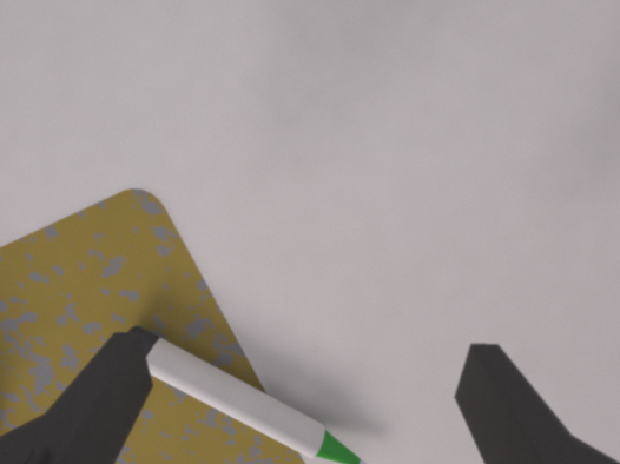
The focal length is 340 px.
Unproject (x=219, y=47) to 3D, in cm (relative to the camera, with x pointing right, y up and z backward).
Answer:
(-2.8, 5.7, -10.4)

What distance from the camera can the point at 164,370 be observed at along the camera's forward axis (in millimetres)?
130

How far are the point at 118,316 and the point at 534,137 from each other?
0.545ft

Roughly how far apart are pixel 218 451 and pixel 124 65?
6.75 inches

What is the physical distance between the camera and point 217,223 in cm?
12.3

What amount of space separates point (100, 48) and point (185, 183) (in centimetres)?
4.9

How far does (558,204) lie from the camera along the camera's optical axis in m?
0.114

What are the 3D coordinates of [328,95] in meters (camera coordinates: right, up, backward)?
(0.005, 0.042, -0.107)

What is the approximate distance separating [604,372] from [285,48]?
0.535 feet

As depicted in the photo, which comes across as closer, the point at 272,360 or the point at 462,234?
the point at 462,234

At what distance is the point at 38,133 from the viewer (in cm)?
11.6

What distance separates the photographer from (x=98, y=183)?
12.1 centimetres

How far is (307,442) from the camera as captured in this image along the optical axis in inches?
5.42

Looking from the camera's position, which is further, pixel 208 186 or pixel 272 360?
pixel 272 360

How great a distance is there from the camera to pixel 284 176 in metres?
0.116

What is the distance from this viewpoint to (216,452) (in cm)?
16.2
